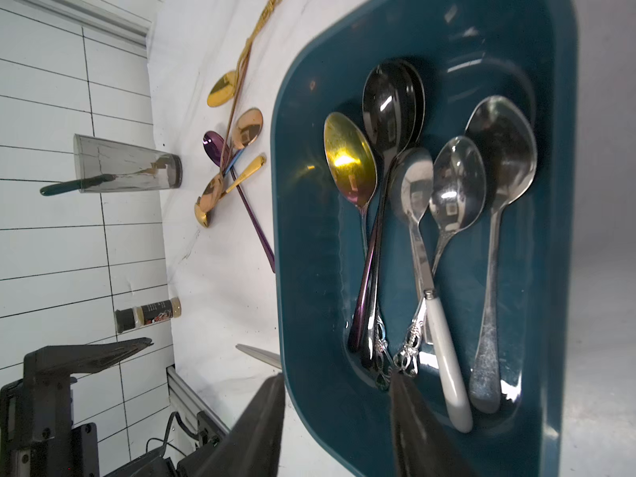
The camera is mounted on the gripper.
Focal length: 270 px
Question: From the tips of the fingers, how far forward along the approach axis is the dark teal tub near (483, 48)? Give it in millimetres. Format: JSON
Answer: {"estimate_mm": 105}

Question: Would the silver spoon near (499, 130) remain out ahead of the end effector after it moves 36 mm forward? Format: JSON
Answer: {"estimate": true}

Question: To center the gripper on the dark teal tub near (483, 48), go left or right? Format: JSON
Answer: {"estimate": "right"}

